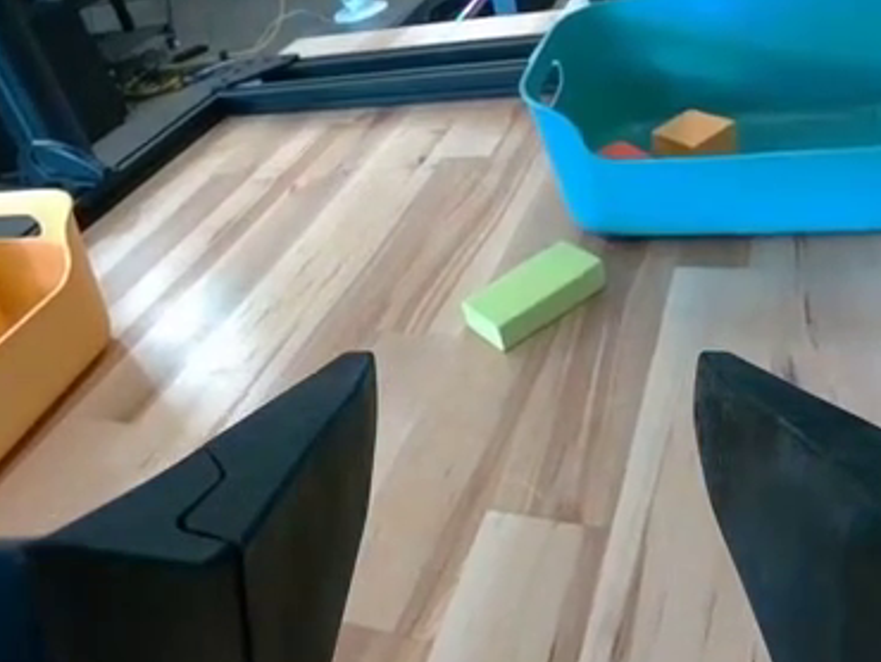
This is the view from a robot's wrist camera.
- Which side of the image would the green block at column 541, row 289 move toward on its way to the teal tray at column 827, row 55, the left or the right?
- right
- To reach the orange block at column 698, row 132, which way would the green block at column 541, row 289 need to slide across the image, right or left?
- right
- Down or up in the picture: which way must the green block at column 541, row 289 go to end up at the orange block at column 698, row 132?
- up
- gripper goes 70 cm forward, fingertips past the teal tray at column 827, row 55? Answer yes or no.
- yes
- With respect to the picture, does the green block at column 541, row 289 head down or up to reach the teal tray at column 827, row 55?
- up
